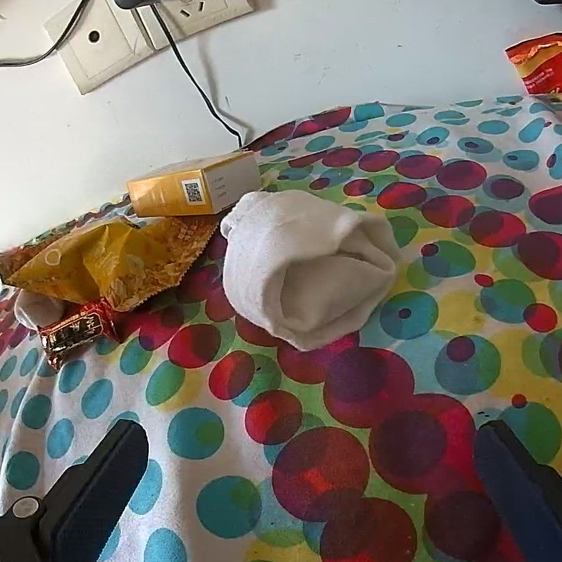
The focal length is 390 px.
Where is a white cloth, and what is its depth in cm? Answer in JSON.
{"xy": [309, 266], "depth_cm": 13.3}
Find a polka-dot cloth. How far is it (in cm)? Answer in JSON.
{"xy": [309, 542], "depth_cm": 10.9}
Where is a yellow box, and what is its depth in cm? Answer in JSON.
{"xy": [203, 185], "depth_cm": 22.0}
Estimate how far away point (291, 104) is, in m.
0.29
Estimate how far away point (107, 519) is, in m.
0.08
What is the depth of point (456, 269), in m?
0.16
